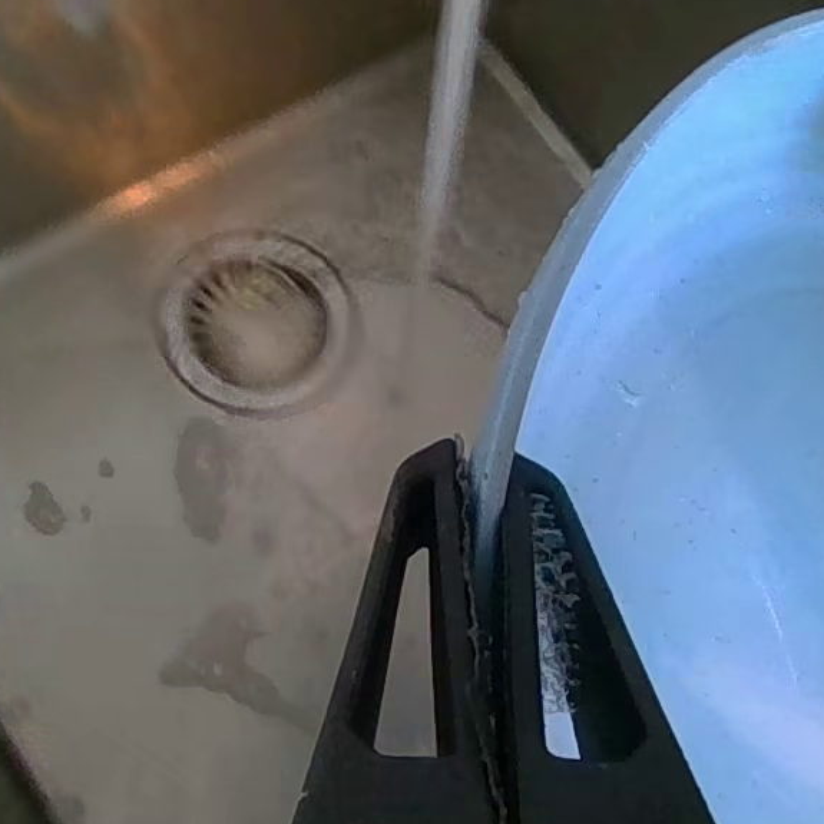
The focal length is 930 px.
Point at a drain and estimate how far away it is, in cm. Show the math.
Location: (254, 300)
Endpoints: (161, 322), (350, 322)
Apparent size = 350 - 161 = 189 px
Physical size: about 11.2 cm
Depth = focal length * physical size / apparent size = 930 * 11.2 / 189 = 55.1 cm
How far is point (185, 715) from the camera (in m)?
0.49
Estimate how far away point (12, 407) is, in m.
0.52
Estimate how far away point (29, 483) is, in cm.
50.9
